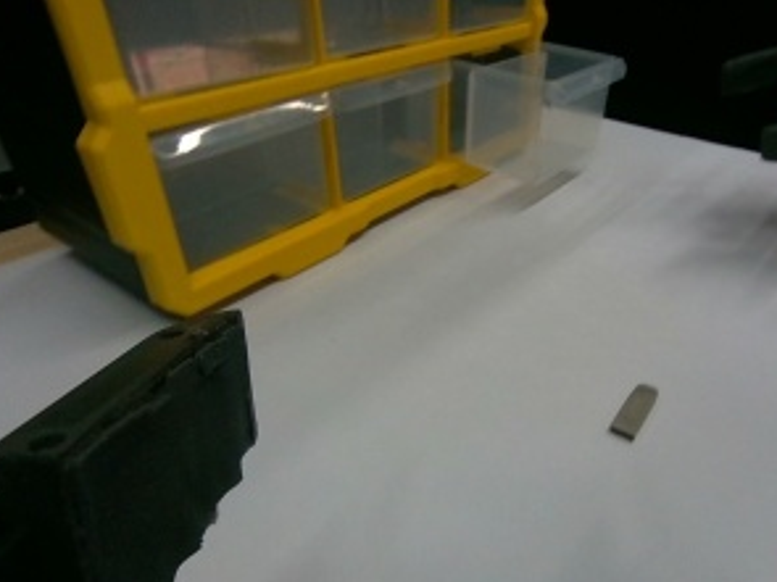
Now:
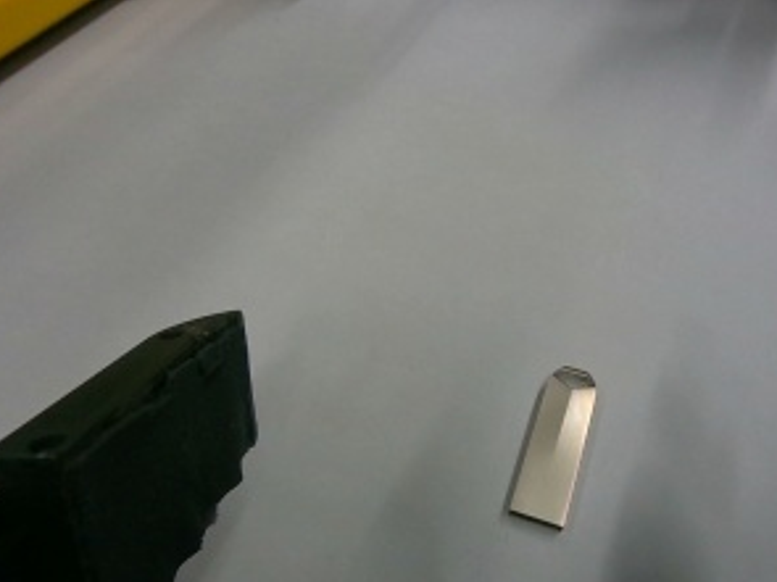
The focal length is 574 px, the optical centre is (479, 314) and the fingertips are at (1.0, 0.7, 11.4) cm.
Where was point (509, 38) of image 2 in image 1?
[640, 241]
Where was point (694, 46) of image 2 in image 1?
[747, 253]
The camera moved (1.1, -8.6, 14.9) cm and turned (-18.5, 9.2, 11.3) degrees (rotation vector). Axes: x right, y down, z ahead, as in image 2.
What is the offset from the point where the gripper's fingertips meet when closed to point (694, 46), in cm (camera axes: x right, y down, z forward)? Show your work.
Same point in image 1: (747, 253)
Lens distortion: small
With the camera's turn undone = (747, 253) rotated by (18.5, -9.2, -11.3) degrees = (627, 16)
Disparity in x = 627 - 694 = -67 px
Pixels from centre = 627 - 479 = 148 px
Depth = (focal length * move right - pixels from centre * move ahead) / disparity = (574 * 1.1 - 148 * 14.9) / (-67) = (631.4 - 2205.2) / (-67) = -1573.8 / (-67) = 23.5 cm
Right of the camera = (x - centre x) * depth / focal length = (694 - 479) * 23.5 / 574 = 8.8 cm
Down from the camera = (y - centre y) * depth / focal length = (46 - 314) * 23.5 / 574 = -11.0 cm
From the fingertips = (right, down, depth) - fingertips = (8.8, -11.0, 23.5) - (1.0, 0.7, 11.4) = (7.8, -11.7, 12.1) cm
Between the fingers? no
